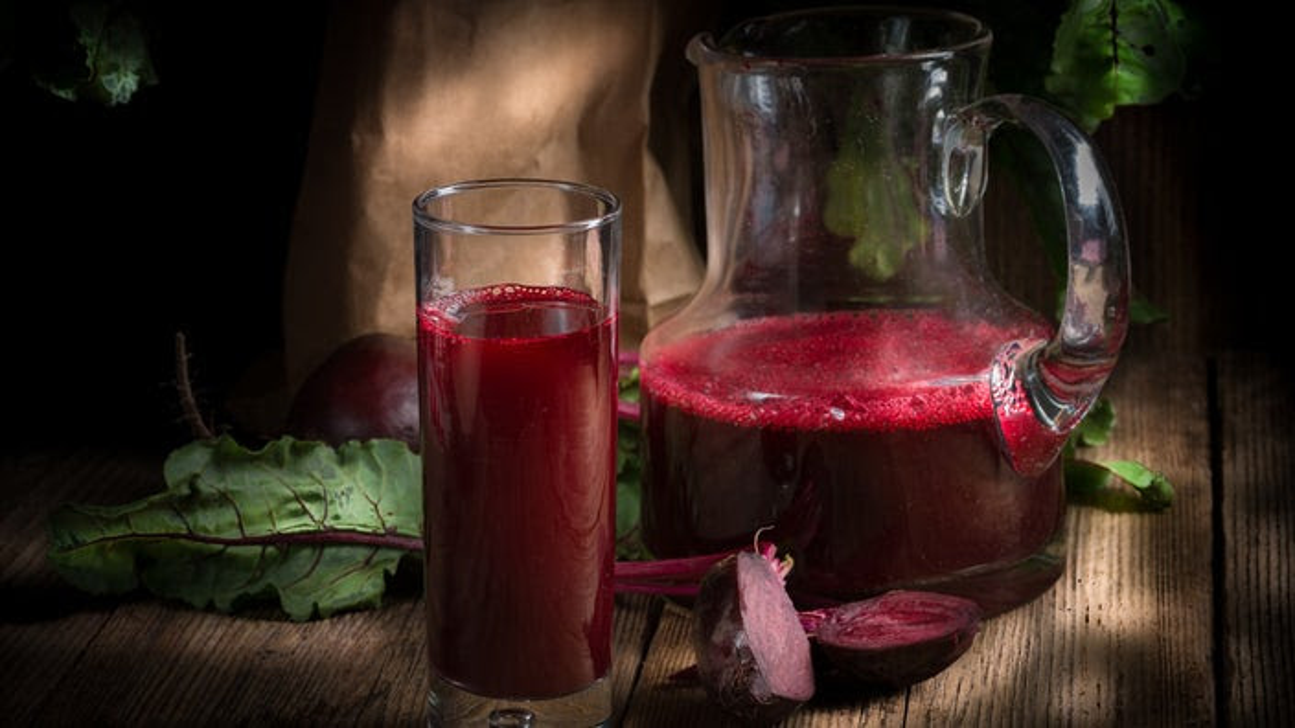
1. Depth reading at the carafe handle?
35.8 inches
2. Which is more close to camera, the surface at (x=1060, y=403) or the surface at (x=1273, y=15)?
The surface at (x=1060, y=403)
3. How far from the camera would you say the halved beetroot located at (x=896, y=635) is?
36.1 inches
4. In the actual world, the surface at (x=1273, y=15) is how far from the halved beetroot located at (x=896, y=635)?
14.8 inches
